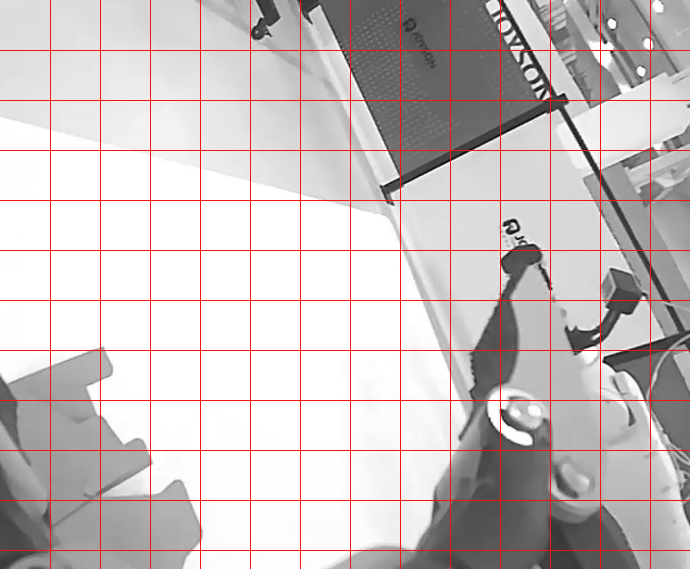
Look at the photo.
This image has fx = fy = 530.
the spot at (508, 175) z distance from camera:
3.34 m.
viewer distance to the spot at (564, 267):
3.26 m.
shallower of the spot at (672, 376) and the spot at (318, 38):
The spot at (672, 376).
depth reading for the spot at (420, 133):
3.52 m.
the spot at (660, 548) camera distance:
0.76 m.
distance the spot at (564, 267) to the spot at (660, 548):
2.66 m.
